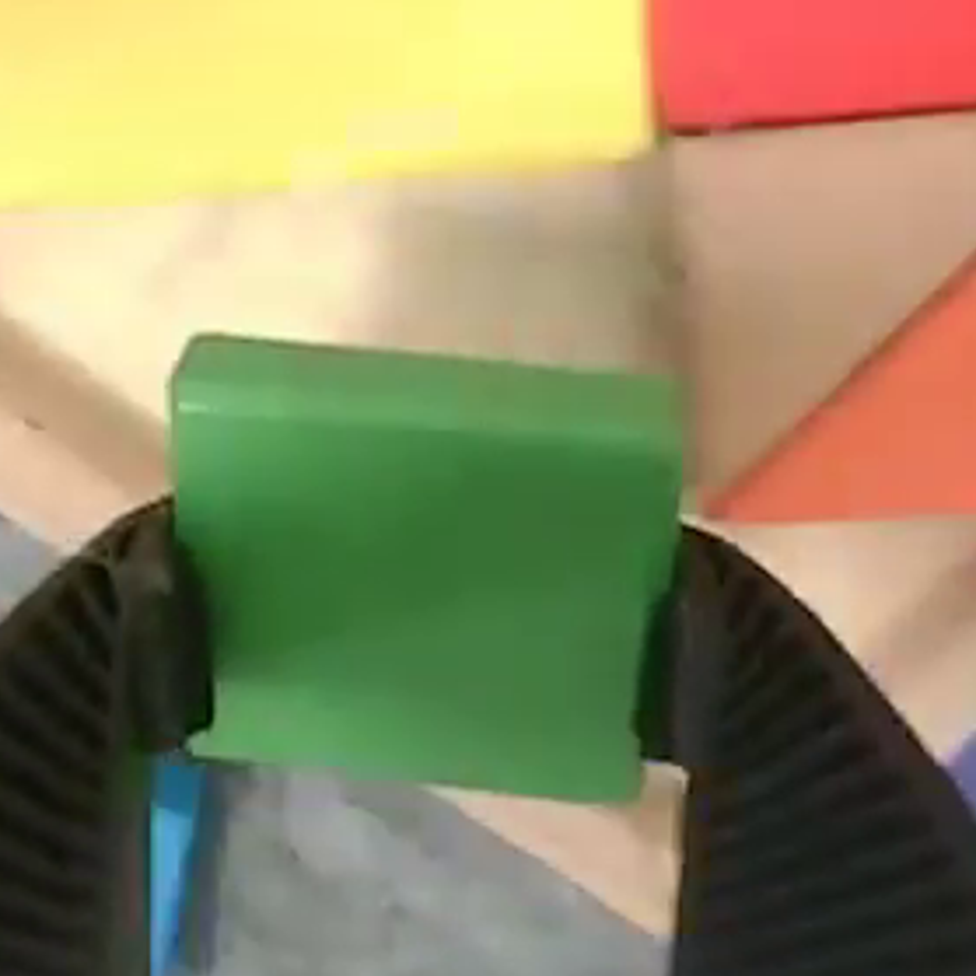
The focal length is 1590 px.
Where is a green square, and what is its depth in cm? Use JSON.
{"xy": [432, 543], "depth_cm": 10.8}
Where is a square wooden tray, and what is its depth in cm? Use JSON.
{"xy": [5, 351], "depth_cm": 13.4}
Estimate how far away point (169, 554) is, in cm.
10.9
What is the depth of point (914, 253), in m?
0.127
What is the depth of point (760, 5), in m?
0.117
